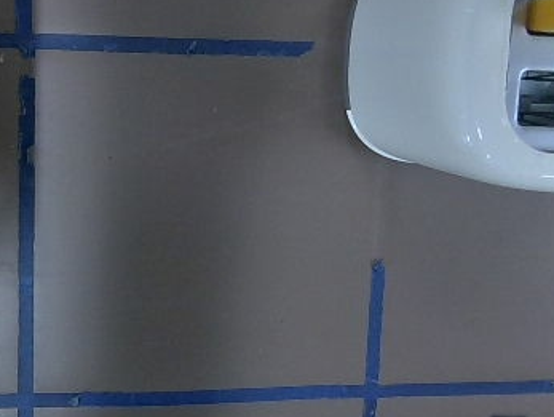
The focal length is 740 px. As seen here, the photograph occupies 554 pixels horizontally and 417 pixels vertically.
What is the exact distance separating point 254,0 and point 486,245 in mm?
237

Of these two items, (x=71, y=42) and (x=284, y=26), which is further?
(x=284, y=26)

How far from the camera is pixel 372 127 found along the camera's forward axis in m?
0.47

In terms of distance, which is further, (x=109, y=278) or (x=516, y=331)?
(x=516, y=331)

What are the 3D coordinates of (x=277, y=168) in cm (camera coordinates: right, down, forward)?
(0.0, -2.7, 49.9)

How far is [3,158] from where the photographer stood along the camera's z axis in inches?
17.97

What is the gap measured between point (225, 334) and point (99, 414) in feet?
0.33

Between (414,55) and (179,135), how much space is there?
16.5 centimetres

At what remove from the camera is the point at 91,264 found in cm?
48.3

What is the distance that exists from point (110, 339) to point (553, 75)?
1.030ft

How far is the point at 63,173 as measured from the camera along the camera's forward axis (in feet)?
1.53

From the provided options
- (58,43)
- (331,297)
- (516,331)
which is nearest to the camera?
(58,43)

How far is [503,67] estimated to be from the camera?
34.4cm

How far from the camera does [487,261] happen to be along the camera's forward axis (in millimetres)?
546

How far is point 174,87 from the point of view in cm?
47.3

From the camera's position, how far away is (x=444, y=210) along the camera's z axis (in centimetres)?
53.2

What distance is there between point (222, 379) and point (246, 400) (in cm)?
2.3

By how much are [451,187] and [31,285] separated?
0.29 meters

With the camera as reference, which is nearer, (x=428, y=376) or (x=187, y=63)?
(x=187, y=63)

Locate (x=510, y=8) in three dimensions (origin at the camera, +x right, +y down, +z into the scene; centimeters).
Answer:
(10.3, -8.9, 33.8)

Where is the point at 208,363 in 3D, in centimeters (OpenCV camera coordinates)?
(-4.8, 10.7, 51.4)

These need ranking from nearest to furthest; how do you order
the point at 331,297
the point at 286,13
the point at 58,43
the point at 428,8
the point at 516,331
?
the point at 428,8 → the point at 58,43 → the point at 286,13 → the point at 331,297 → the point at 516,331

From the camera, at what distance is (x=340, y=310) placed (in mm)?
529
